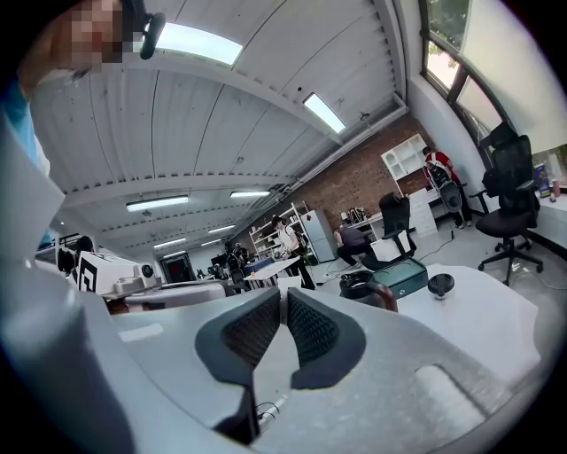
<question>Which has the larger distance to the camera, the point seen at [368, 288] or the surface at [342, 154]?</question>
<answer>Looks like the surface at [342, 154].</answer>
<question>how far is it the point seen at [368, 288] to the surface at [342, 154]</question>
<answer>Straight line: 11.9 feet.</answer>
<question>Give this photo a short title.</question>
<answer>Gripper's view of a busy workshop</answer>
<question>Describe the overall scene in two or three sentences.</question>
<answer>A wide-angle view past two dark, textured gripper fingers shows a large open workspace with a white ceiling and rows of bright lights. Several people are around the room, among desks, shelves and black office chairs. A brick wall runs along the back right, with large windows at the far right.</answer>
<question>How far is the surface at [335, 252] from where the picture was taken?</question>
<answer>Roughly 11.6 feet from the viewpoint.</answer>
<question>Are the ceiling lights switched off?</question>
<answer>No, the ceiling lights are on.</answer>
